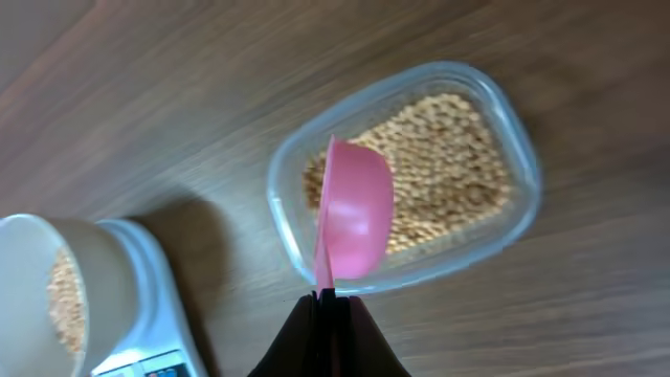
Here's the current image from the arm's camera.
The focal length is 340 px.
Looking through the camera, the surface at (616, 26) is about 22.2 cm away.
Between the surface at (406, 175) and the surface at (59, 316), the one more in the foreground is the surface at (406, 175).
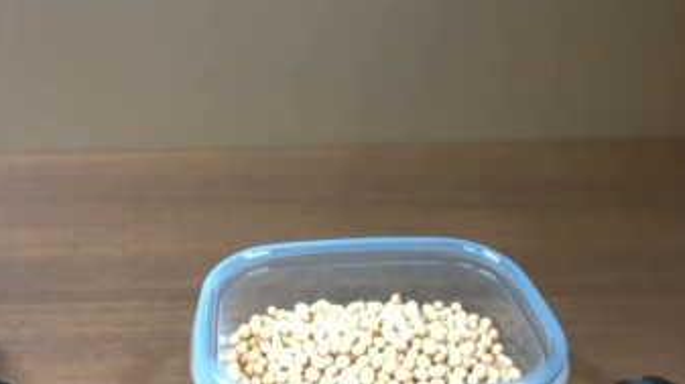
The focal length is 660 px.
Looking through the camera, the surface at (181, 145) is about 62.3 cm away.
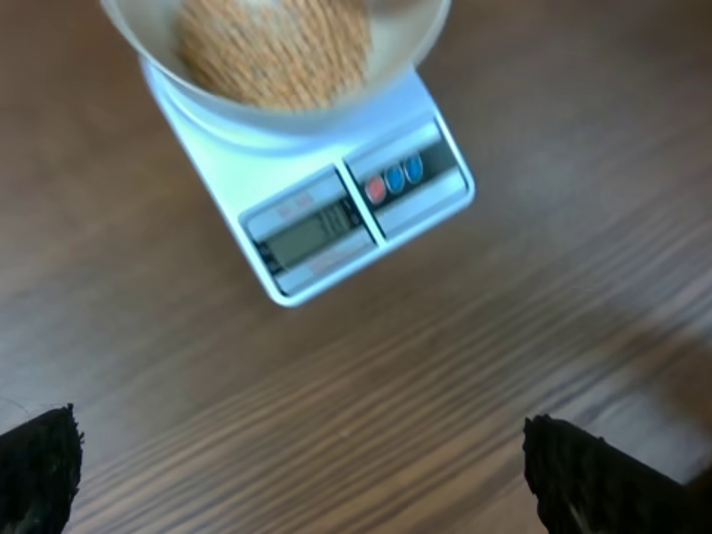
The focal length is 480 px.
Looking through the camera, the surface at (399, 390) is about 31.9 cm away.
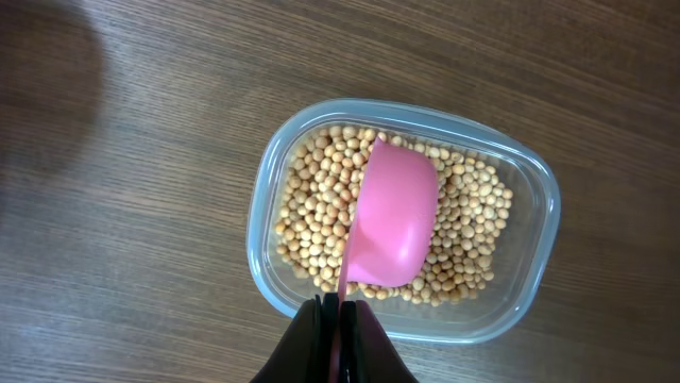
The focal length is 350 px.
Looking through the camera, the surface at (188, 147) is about 22.7 cm away.
